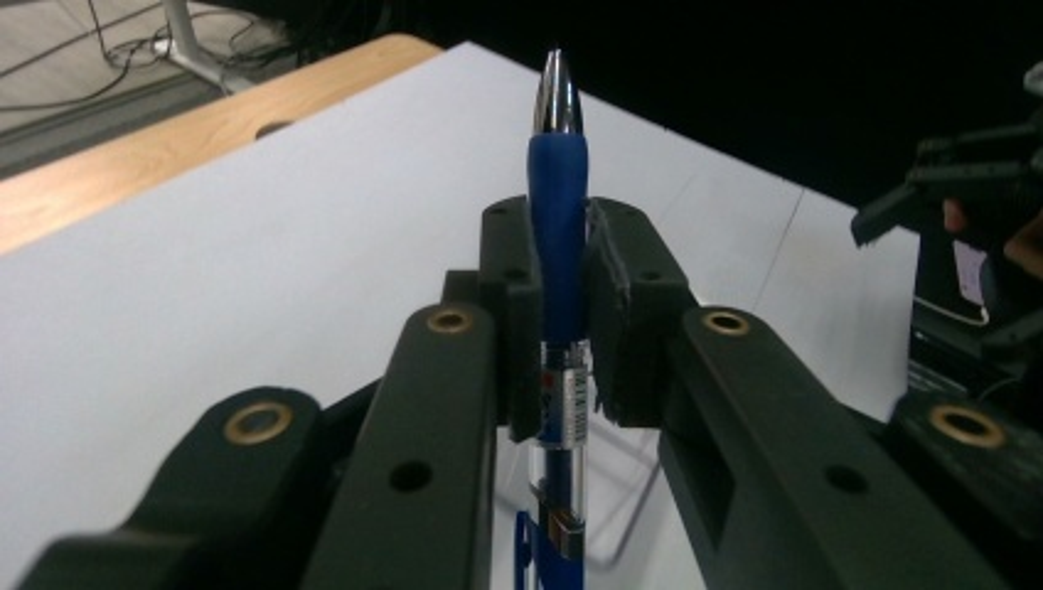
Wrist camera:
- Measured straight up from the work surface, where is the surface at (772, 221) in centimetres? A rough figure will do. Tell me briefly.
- Measured up from the work surface, the surface at (772, 221) is at 0 cm.
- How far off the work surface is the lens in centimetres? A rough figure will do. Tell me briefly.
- The camera is 26 cm above the work surface.
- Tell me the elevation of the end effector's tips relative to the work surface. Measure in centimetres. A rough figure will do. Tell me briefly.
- The fingertips are 18 cm off the work surface.
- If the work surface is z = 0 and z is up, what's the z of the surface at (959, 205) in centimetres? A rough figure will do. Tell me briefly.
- Measured up from the work surface, the surface at (959, 205) is at 11 cm.
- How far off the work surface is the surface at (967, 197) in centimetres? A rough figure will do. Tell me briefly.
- The surface at (967, 197) is 12 cm above the work surface.
